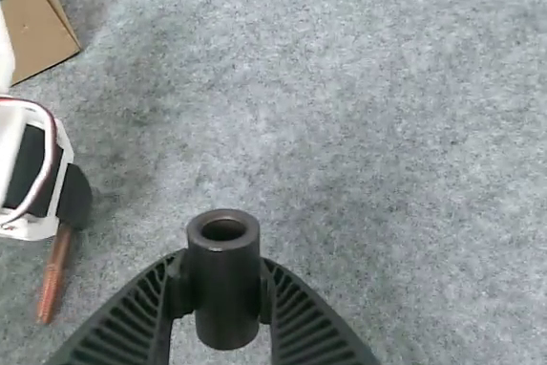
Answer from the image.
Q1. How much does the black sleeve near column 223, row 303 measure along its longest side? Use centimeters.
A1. Approx. 4.1 centimeters.

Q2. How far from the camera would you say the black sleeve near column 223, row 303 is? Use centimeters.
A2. Approx. 11.2 centimeters.

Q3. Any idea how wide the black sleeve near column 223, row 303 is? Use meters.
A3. Approx. 0.019 meters.

